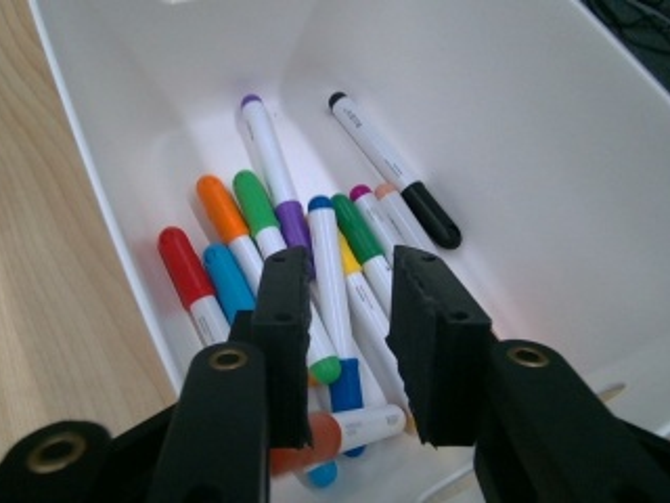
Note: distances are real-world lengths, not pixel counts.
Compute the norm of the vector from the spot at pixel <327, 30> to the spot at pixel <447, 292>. 24.5 centimetres.
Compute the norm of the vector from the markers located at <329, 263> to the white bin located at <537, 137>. 11.8 centimetres.
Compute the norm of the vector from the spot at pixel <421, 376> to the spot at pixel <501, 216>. 19.1 centimetres.
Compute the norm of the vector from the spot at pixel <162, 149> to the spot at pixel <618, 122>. 24.2 centimetres.
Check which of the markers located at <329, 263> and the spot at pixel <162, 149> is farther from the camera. The spot at pixel <162, 149>.
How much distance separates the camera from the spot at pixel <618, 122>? 18.4 centimetres.
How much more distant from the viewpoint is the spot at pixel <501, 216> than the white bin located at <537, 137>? 3.5 centimetres.
